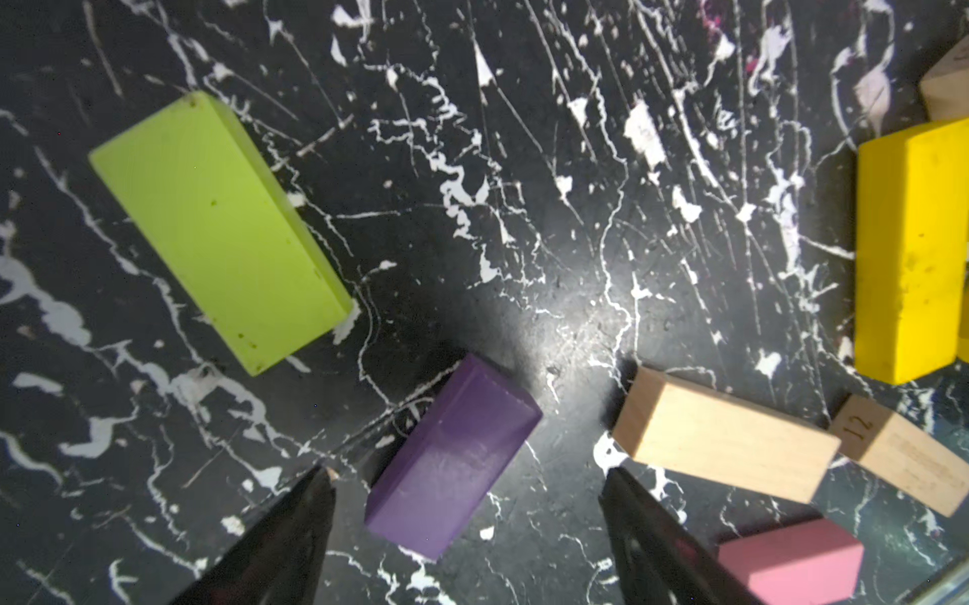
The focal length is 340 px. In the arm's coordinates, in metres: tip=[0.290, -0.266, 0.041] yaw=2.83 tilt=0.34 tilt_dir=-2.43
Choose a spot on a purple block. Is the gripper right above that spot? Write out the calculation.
Purple block: at (454, 456)
Spot straight below the gripper: (468, 458)
Error right in the picture ≈ -0.004 m
Error up in the picture ≈ 0.001 m
Picture right, in the arm's axes = (cos(yaw), sin(yaw)) = (cos(2.83), sin(2.83)) = (-0.952, 0.307)
Picture up, in the arm's axes = (-sin(yaw), cos(yaw)) = (-0.307, -0.952)
Move = error right × picture right + error up × picture up = -0.004 × (-0.952, 0.307) + 0.001 × (-0.307, -0.952) = (0.004, -0.002) m
New position = tip + move = (0.290, -0.266) + (0.004, -0.002) = (0.294, -0.268) m
Distance to move = √(0.004² + (-0.002)²) = 0.004 m
Lined up (within 0.02 m)? 0.004 < 0.02, so yes
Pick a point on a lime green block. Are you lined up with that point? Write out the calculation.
Lime green block: at (220, 231)
Spot straight below the gripper: (468, 458)
Error right in the picture ≈ -0.062 m
Error up in the picture ≈ 0.066 m
Picture right, in the arm's axes = (cos(yaw), sin(yaw)) = (cos(2.83), sin(2.83)) = (-0.952, 0.307)
Picture up, in the arm's axes = (-sin(yaw), cos(yaw)) = (-0.307, -0.952)
Move = error right × picture right + error up × picture up = -0.062 × (-0.952, 0.307) + 0.066 × (-0.307, -0.952) = (0.039, -0.082) m
New position = tip + move = (0.290, -0.266) + (0.039, -0.082) = (0.329, -0.348) m
Distance to move = √(0.039² + (-0.082)²) = 0.091 m
Lined up (within 0.02 m)? 0.091 ≥ 0.02, so no
